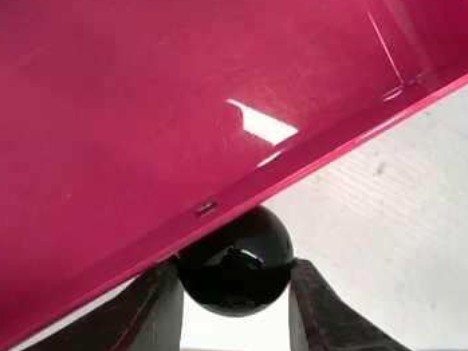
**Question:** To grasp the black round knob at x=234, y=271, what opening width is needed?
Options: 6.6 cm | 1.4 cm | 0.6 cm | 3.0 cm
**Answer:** 3.0 cm

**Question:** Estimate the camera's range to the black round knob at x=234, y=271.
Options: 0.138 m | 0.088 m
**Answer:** 0.138 m

